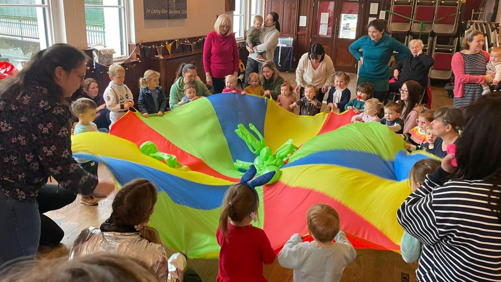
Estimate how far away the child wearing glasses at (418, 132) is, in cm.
310.0
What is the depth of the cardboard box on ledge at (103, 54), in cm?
468.0
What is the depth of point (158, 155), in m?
2.841
